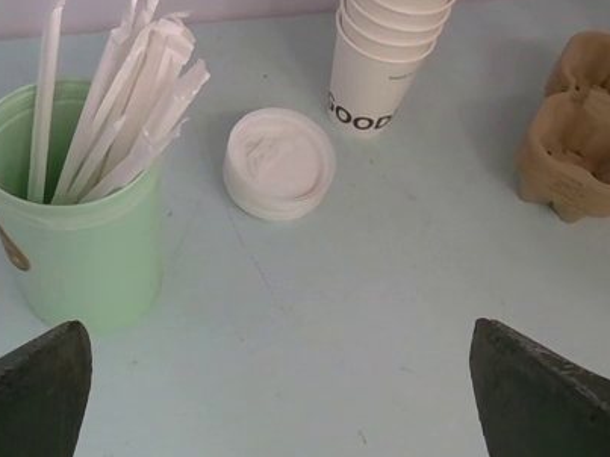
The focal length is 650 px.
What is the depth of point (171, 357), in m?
0.482
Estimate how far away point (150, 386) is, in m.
0.468
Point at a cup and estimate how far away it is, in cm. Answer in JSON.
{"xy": [80, 247], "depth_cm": 39.0}
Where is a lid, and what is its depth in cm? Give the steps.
Location: (280, 155)
Endpoints: (224, 164), (335, 164)
Size in pixels = 335 − 224 = 111 px
Physical size ≈ 9.5 cm
Distance = focal length × physical size / size in pixels = 650 × 9.5 / 111 = 55.6 cm
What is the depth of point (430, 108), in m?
0.672
